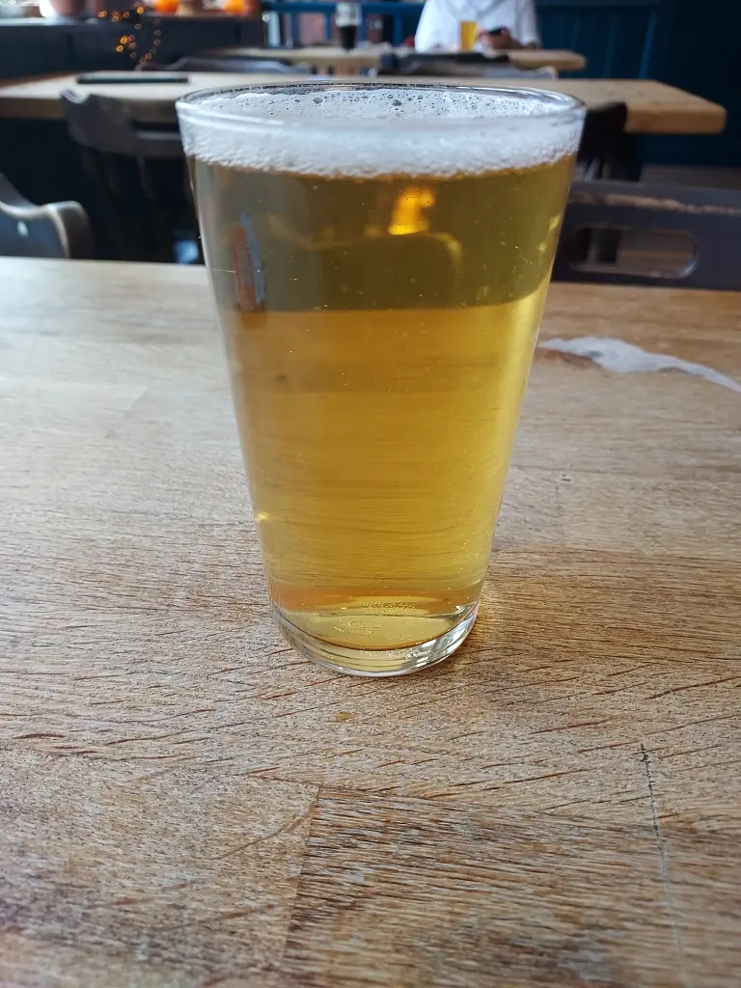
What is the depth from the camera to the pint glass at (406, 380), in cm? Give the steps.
Edge pixels: (377, 83), (377, 678)
Real span parallel to the image plane ≈ 17.0 cm
Span in the image = 678 - 83 = 595 px
Focal length ≈ 680 px
Distance from the camera = focal length · real span / span in the image = 680 · 17.0 / 595 = 19.4 cm
